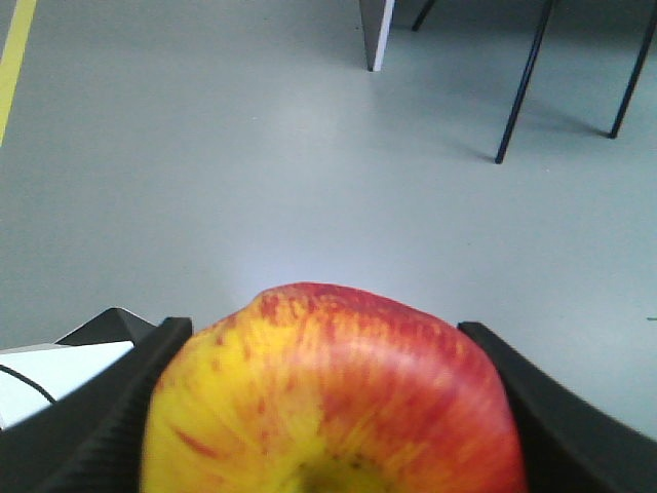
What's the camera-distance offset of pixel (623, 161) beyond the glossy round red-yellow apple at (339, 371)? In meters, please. Subtracting the depth of the glossy round red-yellow apple at (339, 371) from that of pixel (623, 161) gives 1.34 m.
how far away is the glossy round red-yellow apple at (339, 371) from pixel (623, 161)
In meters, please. From pixel (623, 161) to the glossy round red-yellow apple at (339, 371) it is 1.58 m.
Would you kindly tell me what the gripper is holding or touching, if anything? The gripper appears to be holding a round red and yellow fruit.
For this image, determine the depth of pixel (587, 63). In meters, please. In camera coordinates, pixel (587, 63) has a depth of 1.55 m.
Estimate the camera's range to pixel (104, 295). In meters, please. The camera sees pixel (104, 295) at a depth of 1.16 m.
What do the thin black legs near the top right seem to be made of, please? Probably metal
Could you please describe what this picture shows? A shiny red and yellow fruit, which looks like an apple or a similar fruit, is seen up close between dark gripper fingers, above a plain grey floor with thin black legs at the top and a yellow stripe at the upper left.
